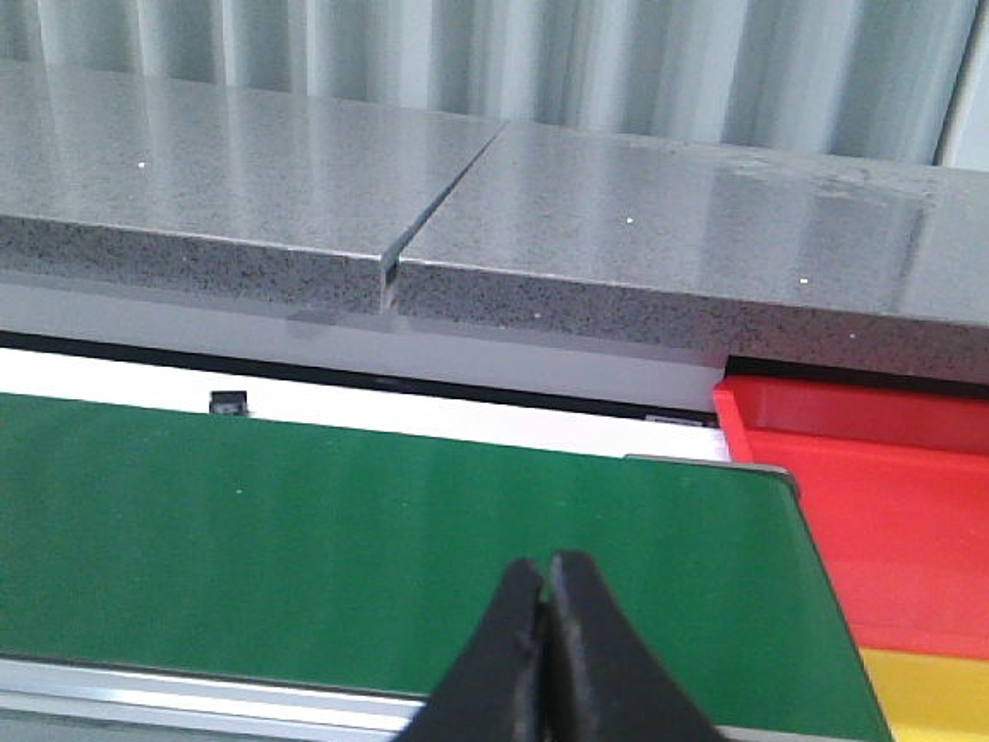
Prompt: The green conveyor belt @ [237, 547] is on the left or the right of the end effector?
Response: left

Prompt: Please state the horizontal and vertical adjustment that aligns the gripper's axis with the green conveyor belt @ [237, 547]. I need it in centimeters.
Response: left: 11 centimeters; down: 9 centimeters

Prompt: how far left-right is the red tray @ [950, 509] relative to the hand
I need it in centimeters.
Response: right: 23 centimeters

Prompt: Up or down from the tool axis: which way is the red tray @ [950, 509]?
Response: down

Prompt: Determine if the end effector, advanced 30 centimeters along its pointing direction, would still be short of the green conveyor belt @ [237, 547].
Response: no

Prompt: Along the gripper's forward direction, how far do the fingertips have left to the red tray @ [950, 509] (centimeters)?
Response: approx. 34 centimeters

